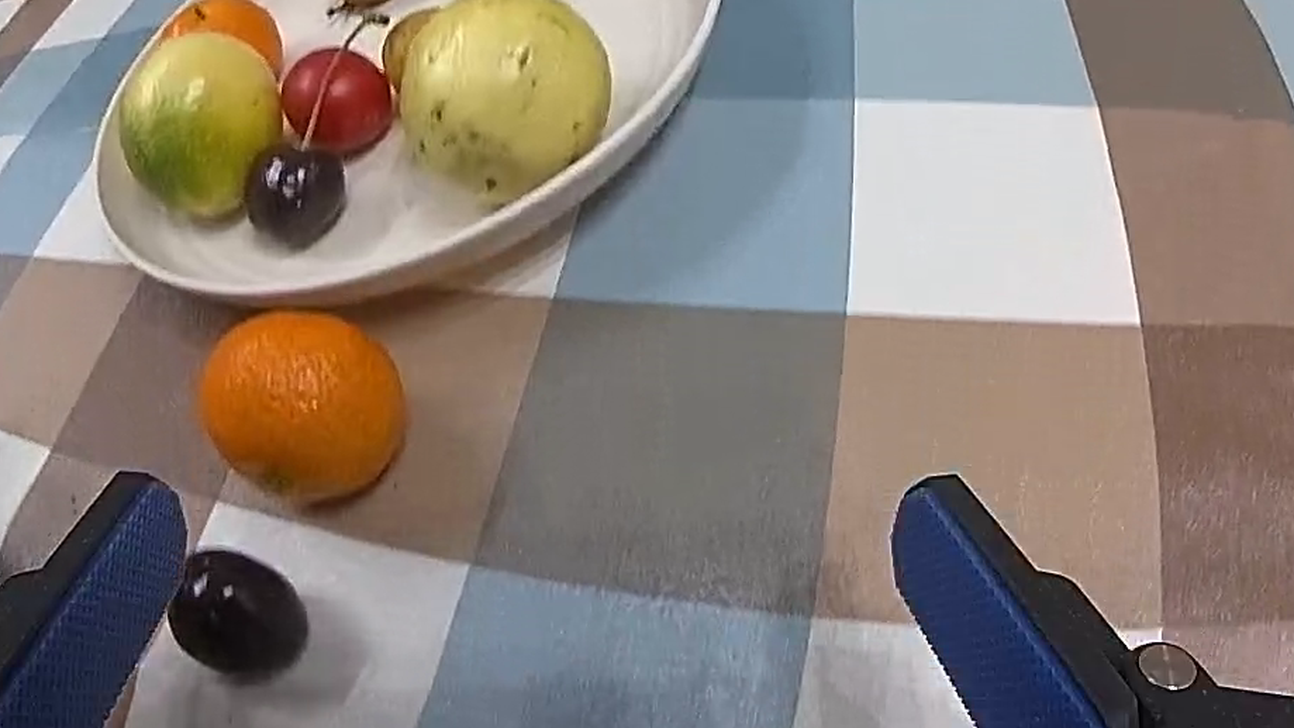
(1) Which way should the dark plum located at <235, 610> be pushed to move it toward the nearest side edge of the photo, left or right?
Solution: left
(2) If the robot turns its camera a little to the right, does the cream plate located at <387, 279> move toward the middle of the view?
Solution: no
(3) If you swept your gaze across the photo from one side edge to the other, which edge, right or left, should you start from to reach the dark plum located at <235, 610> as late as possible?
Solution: right
